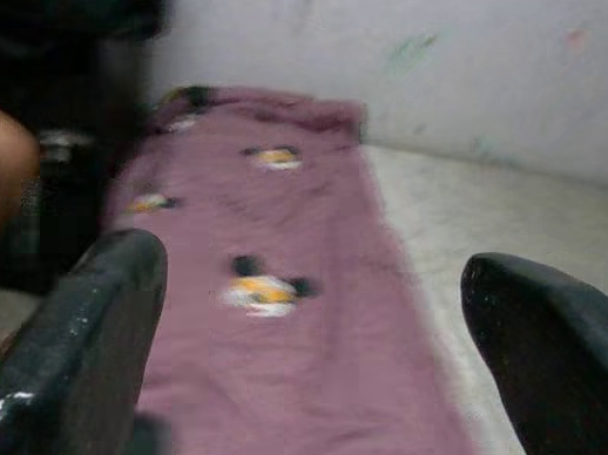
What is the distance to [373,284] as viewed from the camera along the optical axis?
0.740m

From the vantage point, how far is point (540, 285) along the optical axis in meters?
0.078

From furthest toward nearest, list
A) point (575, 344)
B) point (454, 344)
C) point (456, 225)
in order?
point (456, 225) → point (454, 344) → point (575, 344)

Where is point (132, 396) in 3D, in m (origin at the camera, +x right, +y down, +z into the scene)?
(-0.030, 0.030, 0.082)

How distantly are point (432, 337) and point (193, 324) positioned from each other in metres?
0.334

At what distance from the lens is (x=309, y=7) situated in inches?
48.40

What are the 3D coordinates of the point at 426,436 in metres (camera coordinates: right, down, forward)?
(0.130, 0.223, 0.509)

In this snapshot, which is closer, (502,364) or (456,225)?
(502,364)

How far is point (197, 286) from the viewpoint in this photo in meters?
0.663

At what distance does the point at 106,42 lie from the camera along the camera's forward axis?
93.6 cm

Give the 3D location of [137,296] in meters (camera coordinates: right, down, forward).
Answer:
(-0.029, 0.012, 0.081)

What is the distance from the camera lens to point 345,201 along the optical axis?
96.4cm

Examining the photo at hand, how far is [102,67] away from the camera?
37.19 inches

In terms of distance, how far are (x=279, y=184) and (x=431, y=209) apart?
1.165ft

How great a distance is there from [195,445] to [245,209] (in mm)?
483

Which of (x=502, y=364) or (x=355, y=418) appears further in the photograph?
(x=355, y=418)

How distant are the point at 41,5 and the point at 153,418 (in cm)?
75.3

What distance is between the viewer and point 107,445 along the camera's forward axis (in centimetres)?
7.0

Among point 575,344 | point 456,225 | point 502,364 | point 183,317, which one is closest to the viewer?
point 575,344

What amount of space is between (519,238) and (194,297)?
72.8cm

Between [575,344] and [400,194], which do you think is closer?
[575,344]

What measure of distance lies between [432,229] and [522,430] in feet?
3.080

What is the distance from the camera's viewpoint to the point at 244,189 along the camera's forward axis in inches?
36.57
